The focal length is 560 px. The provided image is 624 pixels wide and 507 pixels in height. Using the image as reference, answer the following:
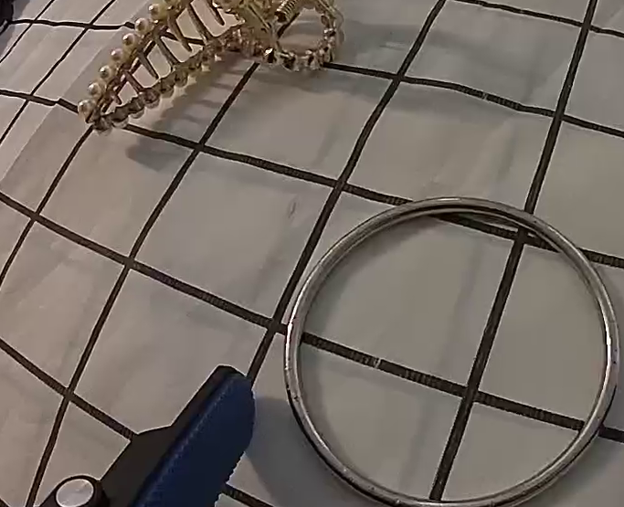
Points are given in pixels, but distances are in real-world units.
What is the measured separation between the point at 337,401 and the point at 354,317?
0.063 ft

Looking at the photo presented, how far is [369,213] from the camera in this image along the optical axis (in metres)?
0.135

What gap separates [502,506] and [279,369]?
55 millimetres

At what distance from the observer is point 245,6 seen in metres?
0.138

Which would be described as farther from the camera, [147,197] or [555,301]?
[147,197]

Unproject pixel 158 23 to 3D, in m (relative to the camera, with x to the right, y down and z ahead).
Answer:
(-0.050, -0.066, 0.155)

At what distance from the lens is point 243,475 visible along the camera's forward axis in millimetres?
115

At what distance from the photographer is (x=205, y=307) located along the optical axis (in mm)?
135

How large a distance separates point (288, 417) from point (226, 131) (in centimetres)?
8.3

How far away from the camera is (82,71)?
18.9 cm

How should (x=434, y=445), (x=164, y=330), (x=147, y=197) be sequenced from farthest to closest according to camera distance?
1. (x=147, y=197)
2. (x=164, y=330)
3. (x=434, y=445)

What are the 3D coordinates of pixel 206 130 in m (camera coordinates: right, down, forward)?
(-0.032, -0.035, 0.162)

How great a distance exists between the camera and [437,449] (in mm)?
106

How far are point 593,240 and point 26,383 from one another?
0.152 metres

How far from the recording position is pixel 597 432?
98mm

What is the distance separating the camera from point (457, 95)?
0.473ft

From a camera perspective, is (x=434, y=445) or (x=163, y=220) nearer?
(x=434, y=445)

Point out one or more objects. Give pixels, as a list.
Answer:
- plain bangle (453, 358)
